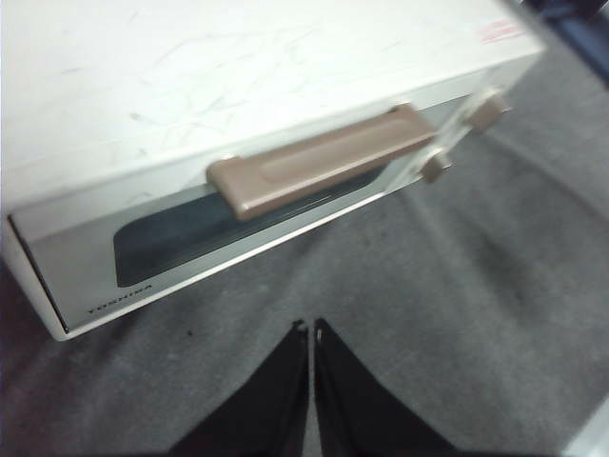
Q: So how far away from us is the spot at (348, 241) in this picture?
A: Approximately 435 millimetres
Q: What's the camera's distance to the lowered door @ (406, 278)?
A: Not in frame
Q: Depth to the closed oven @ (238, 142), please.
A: Approximately 188 millimetres
